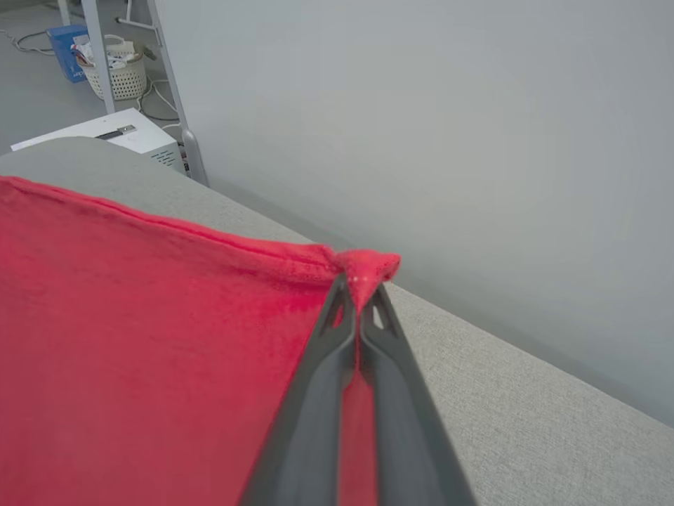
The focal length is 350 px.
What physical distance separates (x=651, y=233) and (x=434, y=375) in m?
0.28

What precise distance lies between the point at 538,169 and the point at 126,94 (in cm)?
154.1

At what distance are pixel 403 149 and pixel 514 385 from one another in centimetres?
32.4

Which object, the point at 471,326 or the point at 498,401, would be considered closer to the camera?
the point at 498,401

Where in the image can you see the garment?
[107, 337]

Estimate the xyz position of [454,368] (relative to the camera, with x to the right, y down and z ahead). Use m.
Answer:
(0.114, 0.112, 0.332)

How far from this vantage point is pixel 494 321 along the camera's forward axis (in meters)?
0.56

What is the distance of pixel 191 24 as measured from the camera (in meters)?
0.59

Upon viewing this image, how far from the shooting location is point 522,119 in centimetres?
36.7

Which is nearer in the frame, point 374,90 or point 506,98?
point 506,98

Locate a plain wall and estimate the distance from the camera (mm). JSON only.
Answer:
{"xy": [494, 140], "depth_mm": 397}

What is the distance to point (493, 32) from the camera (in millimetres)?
336

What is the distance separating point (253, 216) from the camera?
47.5cm

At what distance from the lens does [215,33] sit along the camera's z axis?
1.880ft

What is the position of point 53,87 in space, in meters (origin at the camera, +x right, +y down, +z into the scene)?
(-1.205, -0.704, 1.444)

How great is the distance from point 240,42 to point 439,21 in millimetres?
341

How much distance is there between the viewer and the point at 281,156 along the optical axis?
2.162 feet

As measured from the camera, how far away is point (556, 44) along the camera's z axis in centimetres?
31.0

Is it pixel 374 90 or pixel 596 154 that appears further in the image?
pixel 374 90
